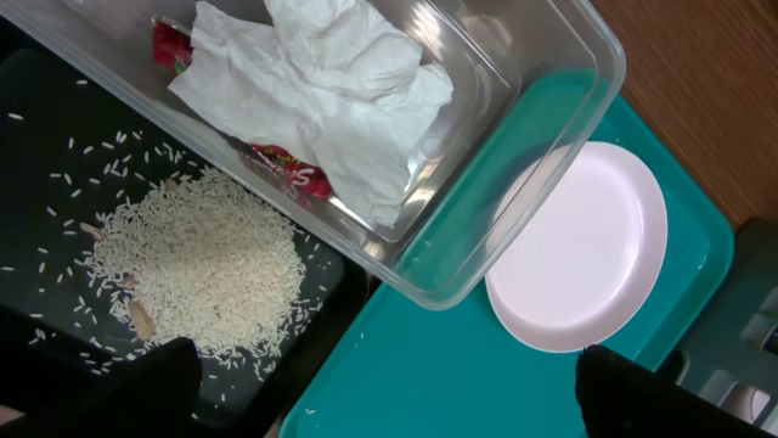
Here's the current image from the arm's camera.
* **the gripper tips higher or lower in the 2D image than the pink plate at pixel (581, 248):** lower
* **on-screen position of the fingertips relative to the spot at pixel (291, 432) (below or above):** above
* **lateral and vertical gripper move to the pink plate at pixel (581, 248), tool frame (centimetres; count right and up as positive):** 17.5, -11.0
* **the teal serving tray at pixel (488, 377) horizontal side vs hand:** right
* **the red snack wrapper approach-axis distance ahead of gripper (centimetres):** 17.0
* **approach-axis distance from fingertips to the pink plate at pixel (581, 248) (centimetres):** 24.2
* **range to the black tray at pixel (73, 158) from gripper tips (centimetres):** 25.7
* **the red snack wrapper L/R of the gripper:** left
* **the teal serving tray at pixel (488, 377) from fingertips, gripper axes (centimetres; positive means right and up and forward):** 9.1, -21.9, 19.2
